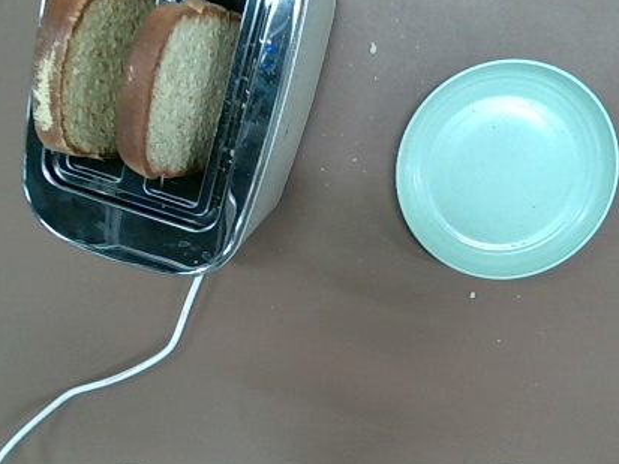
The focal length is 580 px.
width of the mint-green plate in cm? roughly 19.8 centimetres
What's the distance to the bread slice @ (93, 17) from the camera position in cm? roughly 31.7 centimetres
